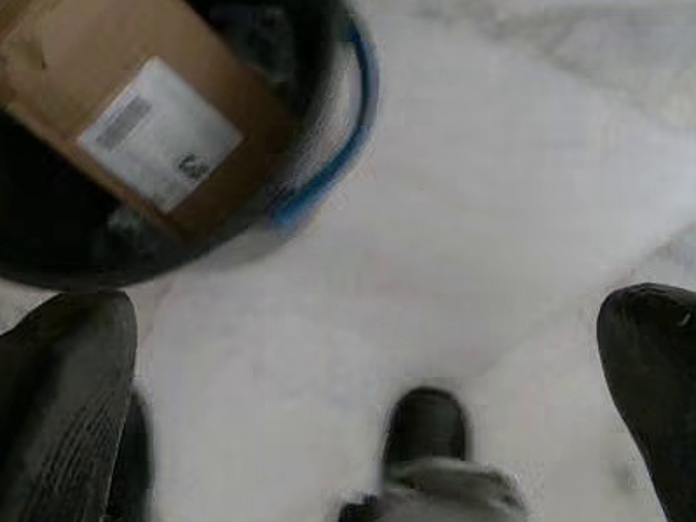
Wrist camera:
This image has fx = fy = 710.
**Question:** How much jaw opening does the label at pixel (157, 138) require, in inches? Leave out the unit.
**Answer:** 3.7

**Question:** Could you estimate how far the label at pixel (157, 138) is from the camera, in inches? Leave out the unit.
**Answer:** 21.2

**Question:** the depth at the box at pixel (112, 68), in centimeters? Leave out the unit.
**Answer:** 50.6

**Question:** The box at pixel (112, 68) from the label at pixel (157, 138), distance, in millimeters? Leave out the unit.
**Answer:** 62

